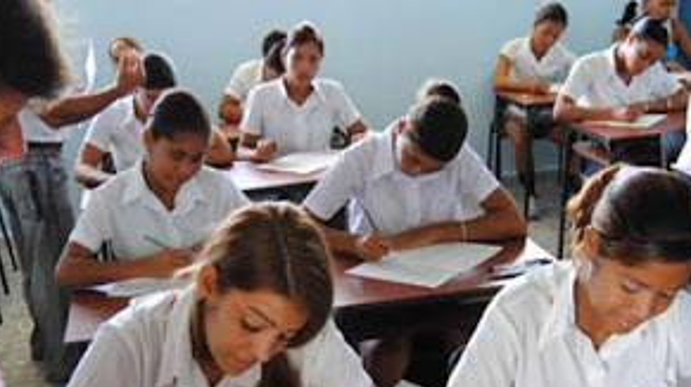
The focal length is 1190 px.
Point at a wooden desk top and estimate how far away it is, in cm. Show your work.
Position in the image: (345, 288)
Endpoints: (70, 321), (549, 255)
Size in the image = sqrt((549 - 70)^2 + (321 - 255)^2) = 484 px
Actual size ≈ 99.8 cm
Depth = focal length * actual size / size in the image = 1190 * 99.8 / 484 = 245.4 cm
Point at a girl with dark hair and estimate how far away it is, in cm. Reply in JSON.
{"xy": [609, 357], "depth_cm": 176.9}
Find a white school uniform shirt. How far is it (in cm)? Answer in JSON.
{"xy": [575, 373], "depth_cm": 177.9}
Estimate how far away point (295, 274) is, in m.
1.59
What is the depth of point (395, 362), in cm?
282.3
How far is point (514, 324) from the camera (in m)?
1.77
